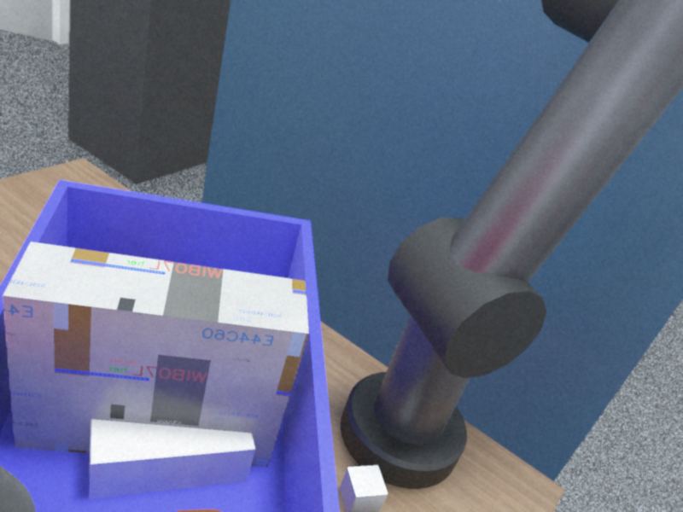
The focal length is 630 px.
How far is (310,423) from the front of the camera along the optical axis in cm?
48.7

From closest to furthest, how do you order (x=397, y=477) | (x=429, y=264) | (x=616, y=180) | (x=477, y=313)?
(x=477, y=313), (x=429, y=264), (x=397, y=477), (x=616, y=180)

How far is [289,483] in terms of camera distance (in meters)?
0.53

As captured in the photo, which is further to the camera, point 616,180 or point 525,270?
point 616,180

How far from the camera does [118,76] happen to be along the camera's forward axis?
2122 mm

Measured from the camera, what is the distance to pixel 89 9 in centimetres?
209.2

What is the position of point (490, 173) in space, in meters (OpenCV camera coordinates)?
(0.202, -0.112, 0.855)

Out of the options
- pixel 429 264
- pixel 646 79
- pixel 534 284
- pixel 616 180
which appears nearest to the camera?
pixel 646 79

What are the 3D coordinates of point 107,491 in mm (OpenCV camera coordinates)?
(-185, 186, 498)

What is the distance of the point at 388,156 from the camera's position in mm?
939

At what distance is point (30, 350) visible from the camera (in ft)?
1.49

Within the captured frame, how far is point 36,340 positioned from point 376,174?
60.9cm

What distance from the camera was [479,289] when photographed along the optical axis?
18.60 inches

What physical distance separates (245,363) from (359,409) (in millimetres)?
165

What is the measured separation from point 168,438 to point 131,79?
1831 mm

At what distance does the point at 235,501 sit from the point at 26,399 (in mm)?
185

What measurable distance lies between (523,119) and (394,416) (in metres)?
0.43

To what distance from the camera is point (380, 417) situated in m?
0.59

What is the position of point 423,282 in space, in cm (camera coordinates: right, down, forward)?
(6.6, 2.2, 50.5)

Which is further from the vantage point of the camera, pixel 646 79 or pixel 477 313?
pixel 477 313

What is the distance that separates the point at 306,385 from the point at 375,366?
19.5 centimetres

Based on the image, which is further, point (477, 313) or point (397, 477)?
point (397, 477)

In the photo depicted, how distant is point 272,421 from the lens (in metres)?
0.53
